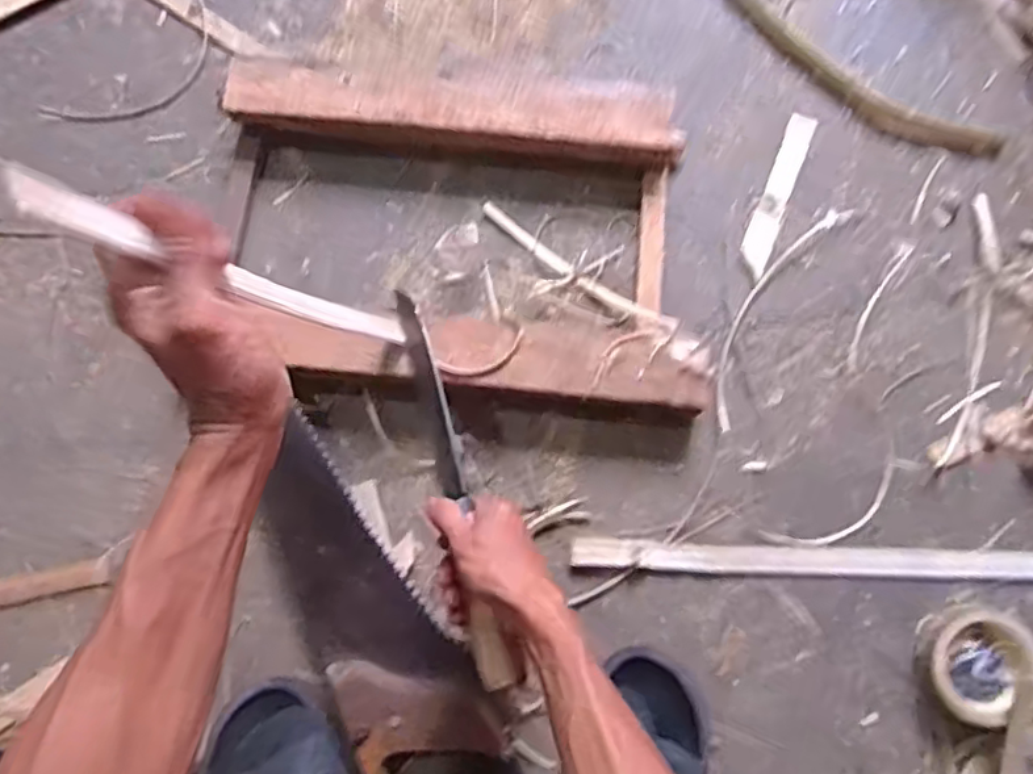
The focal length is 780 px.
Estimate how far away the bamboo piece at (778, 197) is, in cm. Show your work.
Endpoints: (806, 116), (748, 273)
Actual size ≈ 14.9 cm
Apparent size = √((806 − 748)² + (273 − 116)²) = 167 px
Depth = focal length × actual size ÷ apparent size = 780 × 14.9 ÷ 167 = 69.6 cm
